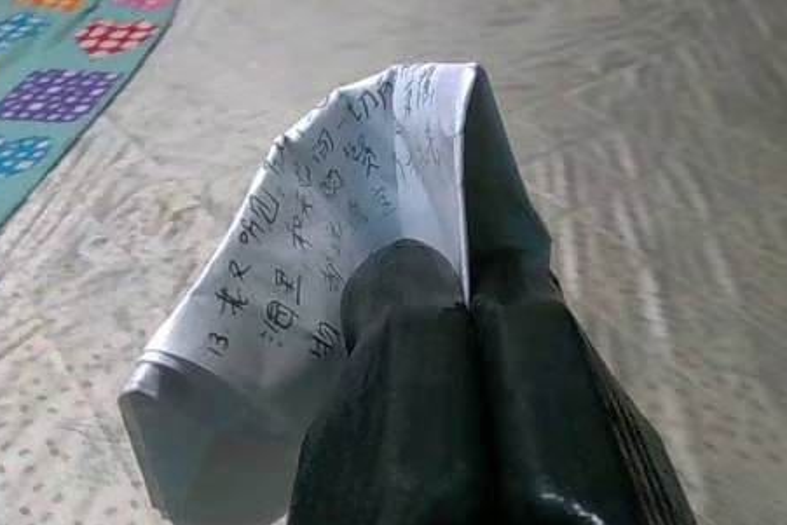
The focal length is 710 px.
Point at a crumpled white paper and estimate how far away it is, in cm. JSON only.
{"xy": [318, 302], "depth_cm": 10.4}
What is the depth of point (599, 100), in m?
0.906
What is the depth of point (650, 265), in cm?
67.1
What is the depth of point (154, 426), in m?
0.085
